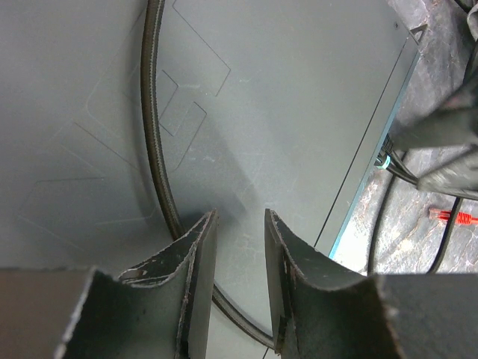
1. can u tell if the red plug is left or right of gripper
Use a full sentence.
Horizontally, the red plug is offset from the gripper to the right.
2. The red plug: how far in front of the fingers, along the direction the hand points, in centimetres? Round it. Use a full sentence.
Looking down the gripper's axis, the fingertips are behind the red plug by 9 centimetres.
